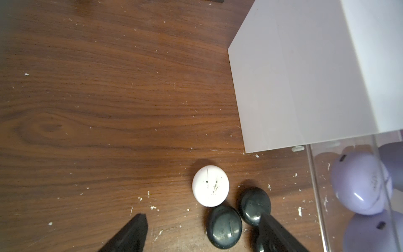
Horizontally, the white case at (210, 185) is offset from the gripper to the right.
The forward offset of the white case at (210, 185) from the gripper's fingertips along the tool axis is 0.070 m.
